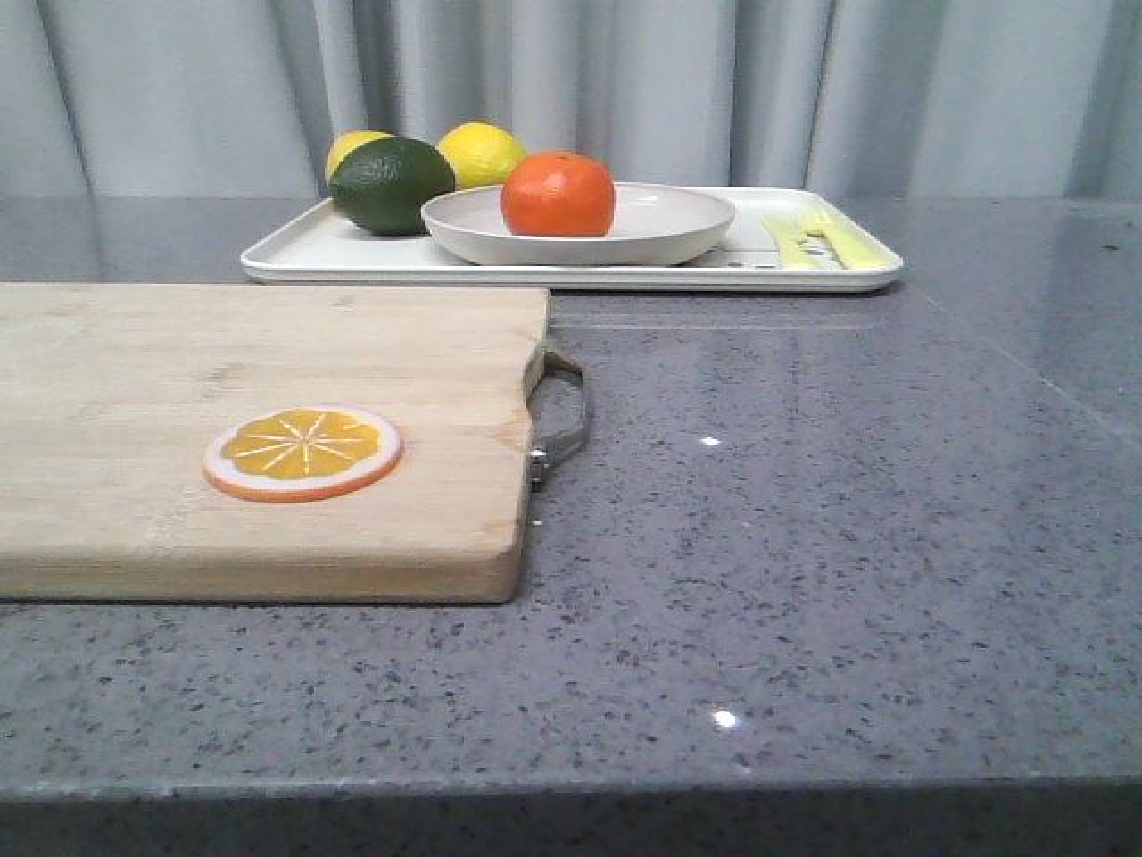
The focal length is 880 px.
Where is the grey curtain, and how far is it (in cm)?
(100, 99), 74.4 cm
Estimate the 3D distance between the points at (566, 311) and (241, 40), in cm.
42.1
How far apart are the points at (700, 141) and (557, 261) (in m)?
0.33
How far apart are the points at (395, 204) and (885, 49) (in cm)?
44.3
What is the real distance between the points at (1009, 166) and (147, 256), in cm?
77.3
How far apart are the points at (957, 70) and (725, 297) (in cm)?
46.6
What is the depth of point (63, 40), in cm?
73.2
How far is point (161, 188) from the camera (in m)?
0.76
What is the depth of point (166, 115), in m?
0.74
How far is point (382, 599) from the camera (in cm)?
22.3
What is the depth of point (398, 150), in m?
0.58
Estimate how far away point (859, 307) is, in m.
0.48
